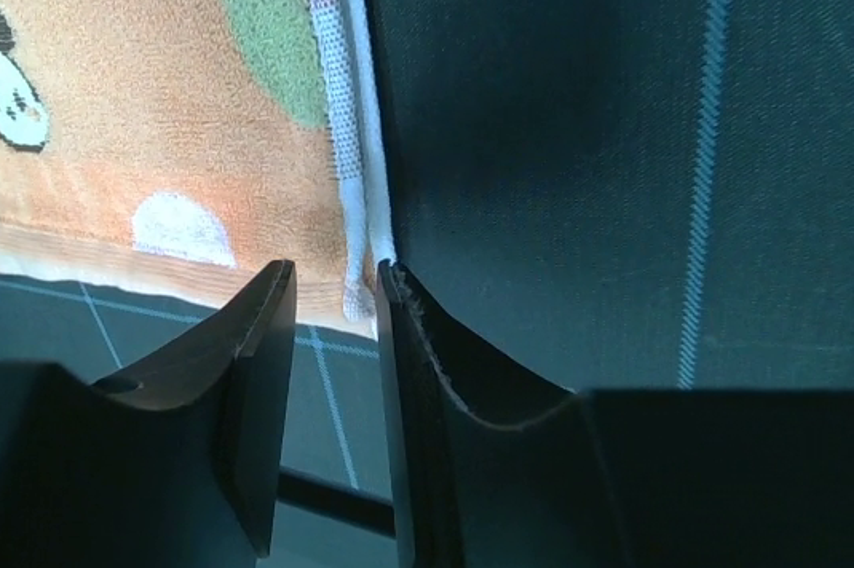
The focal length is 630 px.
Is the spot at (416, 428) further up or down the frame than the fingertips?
down

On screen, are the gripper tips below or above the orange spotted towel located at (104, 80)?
below

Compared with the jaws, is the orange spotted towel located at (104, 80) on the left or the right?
left

